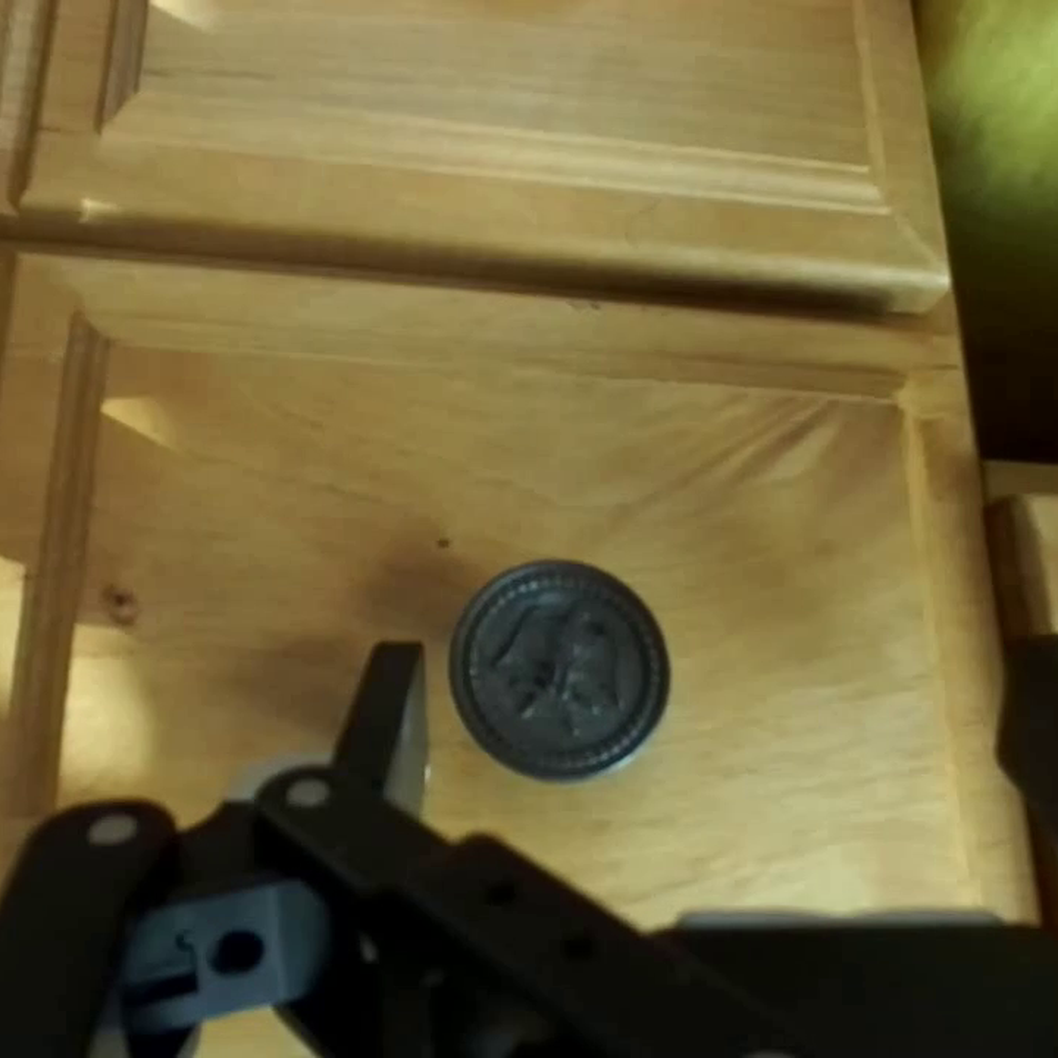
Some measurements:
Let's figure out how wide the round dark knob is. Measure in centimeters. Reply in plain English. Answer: Width-wise, the round dark knob comes in at 3.1 cm.
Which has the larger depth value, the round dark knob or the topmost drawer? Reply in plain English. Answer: Given the round dark knob and the topmost drawer, the farther one from the lens is the topmost drawer.
